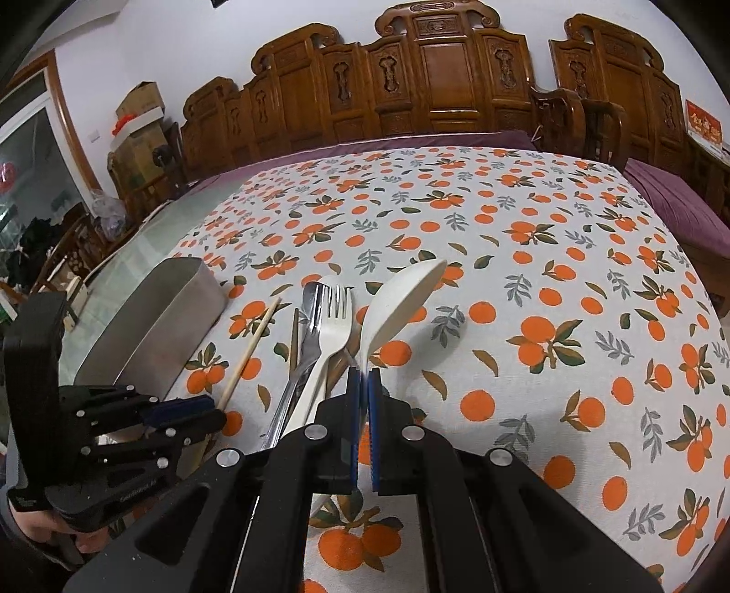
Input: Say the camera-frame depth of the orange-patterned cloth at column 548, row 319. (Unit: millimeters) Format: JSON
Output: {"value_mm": 177}
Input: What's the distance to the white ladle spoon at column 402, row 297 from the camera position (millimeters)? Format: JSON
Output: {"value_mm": 130}
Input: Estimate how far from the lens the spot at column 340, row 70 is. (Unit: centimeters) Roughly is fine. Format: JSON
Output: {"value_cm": 92}
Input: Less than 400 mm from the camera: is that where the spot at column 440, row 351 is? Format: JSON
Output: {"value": true}
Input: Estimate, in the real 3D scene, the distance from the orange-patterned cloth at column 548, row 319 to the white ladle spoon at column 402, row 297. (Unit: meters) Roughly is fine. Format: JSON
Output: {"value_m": 0.13}
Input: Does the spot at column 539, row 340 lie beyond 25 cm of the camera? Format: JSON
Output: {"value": false}
